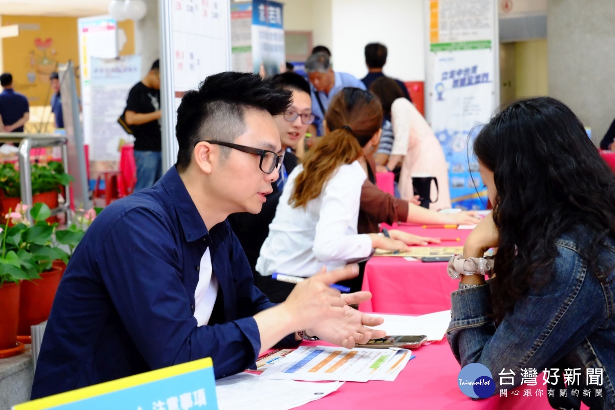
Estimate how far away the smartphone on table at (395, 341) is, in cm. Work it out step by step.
Endpoints: (356, 344), (423, 343)
Real size: about 15.2 cm
Apparent size = sqrt((423 - 356)^2 + (344 - 343)^2) = 67 px
Focal length: about 670 px
Depth = focal length * real size / apparent size = 670 * 15.2 / 67 = 152.0 cm
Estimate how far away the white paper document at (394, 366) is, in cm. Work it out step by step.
Endpoints: (408, 349), (380, 380)
Real size: about 8.6 cm
Apparent size = sqrt((408 - 380)^2 + (380 - 349)^2) = 42 px
Depth = focal length * real size / apparent size = 670 * 8.6 / 42 = 137.2 cm
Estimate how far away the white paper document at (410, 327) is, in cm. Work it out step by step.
Endpoints: (374, 327), (448, 324)
Real size: about 18.9 cm
Apparent size = sqrt((448 - 374)^2 + (327 - 324)^2) = 74 px
Depth = focal length * real size / apparent size = 670 * 18.9 / 74 = 171.1 cm
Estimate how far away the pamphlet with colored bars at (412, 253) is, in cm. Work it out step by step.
Endpoints: (373, 254), (462, 251)
Real size: about 35.4 cm
Apparent size = sqrt((462 - 373)^2 + (254 - 251)^2) = 89 px
Depth = focal length * real size / apparent size = 670 * 35.4 / 89 = 266.5 cm
